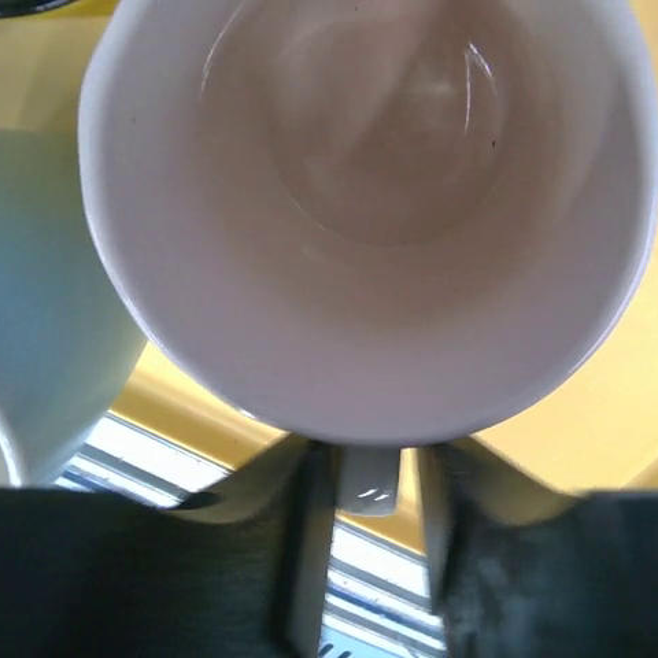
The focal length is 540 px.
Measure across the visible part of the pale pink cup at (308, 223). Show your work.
True span ~ 8.7 cm
Edge pixels: (89, 223), (654, 223)
Span in the image = 654 - 89 = 565 px
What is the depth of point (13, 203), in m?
0.102
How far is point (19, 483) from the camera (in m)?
0.091
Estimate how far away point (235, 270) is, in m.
0.110
